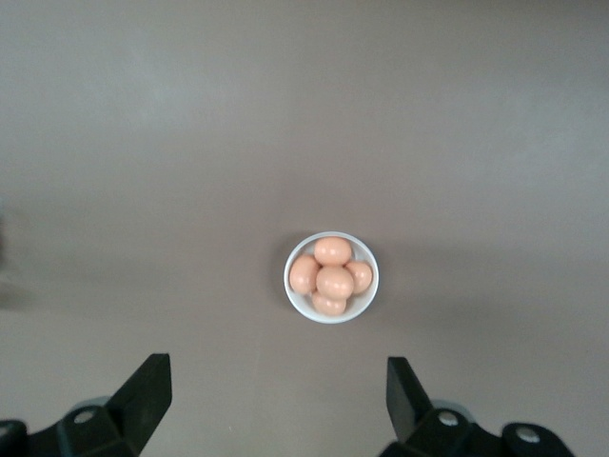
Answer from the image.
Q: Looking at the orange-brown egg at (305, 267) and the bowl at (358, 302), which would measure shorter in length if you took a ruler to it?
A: the orange-brown egg
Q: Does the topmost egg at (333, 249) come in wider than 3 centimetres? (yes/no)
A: yes
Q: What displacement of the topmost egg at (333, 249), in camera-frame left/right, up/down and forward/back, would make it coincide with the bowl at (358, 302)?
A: right by 3.4 centimetres, down by 7.0 centimetres, forward by 2.8 centimetres
